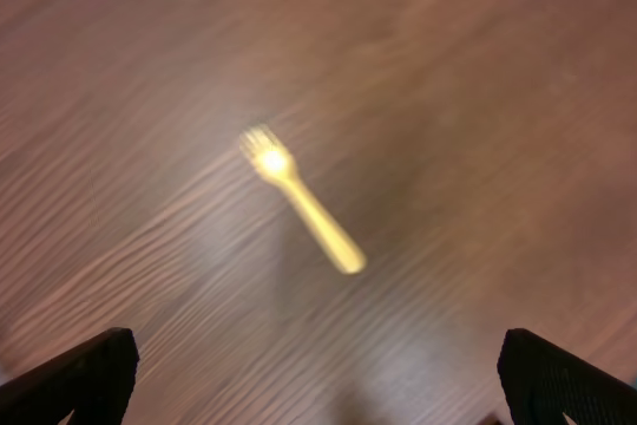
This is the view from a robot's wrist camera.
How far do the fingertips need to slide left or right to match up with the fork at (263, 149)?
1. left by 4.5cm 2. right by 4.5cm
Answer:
1
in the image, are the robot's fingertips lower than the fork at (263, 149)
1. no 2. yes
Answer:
2
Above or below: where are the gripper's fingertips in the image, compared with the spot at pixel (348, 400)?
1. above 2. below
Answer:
1
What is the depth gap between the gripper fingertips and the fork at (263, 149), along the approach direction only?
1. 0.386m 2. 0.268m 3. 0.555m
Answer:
2
